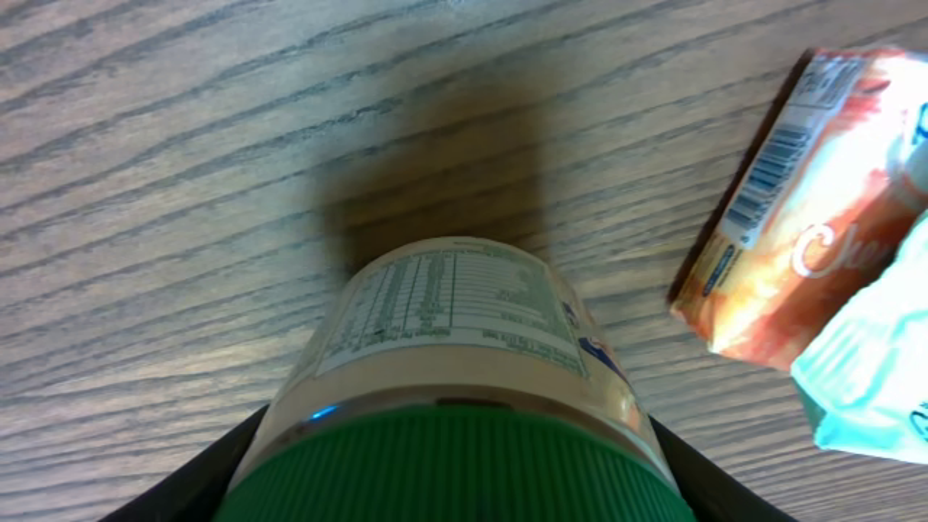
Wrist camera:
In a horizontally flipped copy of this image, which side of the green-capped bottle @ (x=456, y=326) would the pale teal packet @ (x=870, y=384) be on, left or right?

Left.

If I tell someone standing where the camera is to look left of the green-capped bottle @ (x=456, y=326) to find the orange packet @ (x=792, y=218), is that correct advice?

No.

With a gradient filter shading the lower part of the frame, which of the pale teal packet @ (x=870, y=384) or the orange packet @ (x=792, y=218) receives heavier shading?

The pale teal packet.

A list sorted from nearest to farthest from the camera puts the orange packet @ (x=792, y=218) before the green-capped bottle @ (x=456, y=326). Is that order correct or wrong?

Wrong.

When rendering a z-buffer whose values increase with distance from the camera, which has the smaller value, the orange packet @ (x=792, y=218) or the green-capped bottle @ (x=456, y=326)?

The green-capped bottle.

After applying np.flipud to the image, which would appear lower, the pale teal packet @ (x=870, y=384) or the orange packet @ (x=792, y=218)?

The orange packet.

